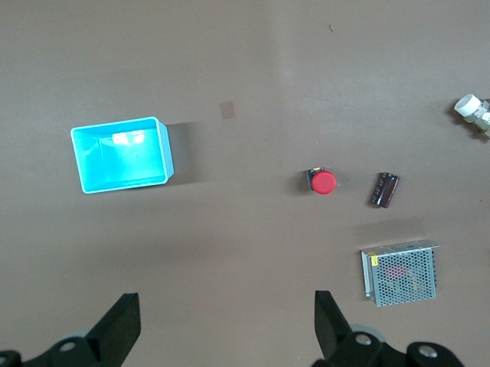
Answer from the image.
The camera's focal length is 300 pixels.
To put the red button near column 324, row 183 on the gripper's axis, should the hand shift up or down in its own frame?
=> Shift up.
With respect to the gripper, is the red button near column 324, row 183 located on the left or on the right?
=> Right for the red button near column 324, row 183.
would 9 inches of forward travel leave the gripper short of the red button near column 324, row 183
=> yes
